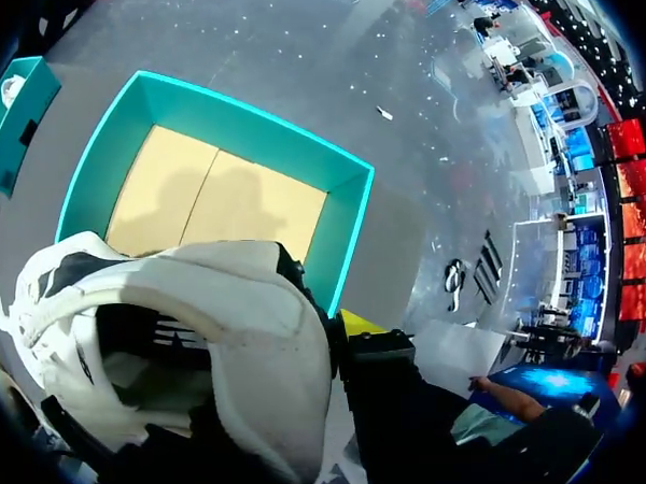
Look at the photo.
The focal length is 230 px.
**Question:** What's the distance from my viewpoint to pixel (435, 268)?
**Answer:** 645 millimetres.

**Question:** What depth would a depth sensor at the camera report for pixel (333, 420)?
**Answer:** 420 millimetres.

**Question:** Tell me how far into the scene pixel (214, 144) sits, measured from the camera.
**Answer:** 326 millimetres.

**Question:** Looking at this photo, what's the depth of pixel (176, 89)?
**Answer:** 198 millimetres.

